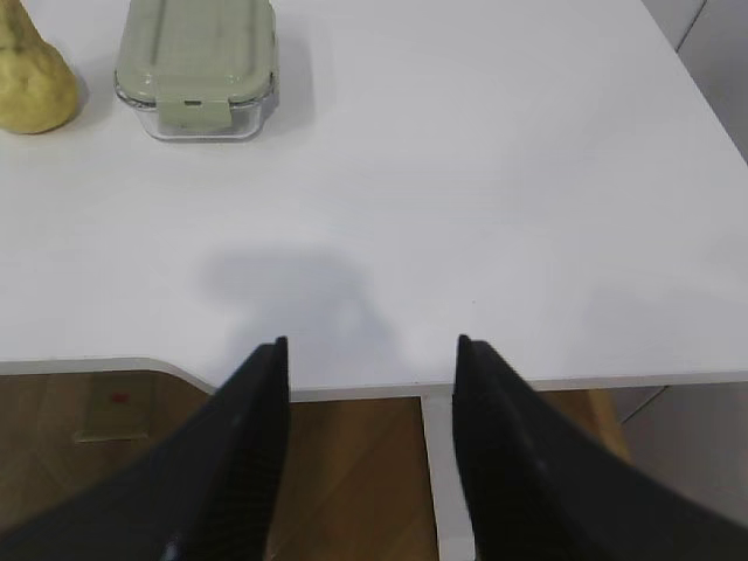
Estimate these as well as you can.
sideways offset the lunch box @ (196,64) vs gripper Measured left/right from the fingertips, the lunch box @ (196,64) sits 4.4 inches to the left.
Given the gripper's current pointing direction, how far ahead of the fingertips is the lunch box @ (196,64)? The axial distance from the jaws to the lunch box @ (196,64) is 12.1 inches.
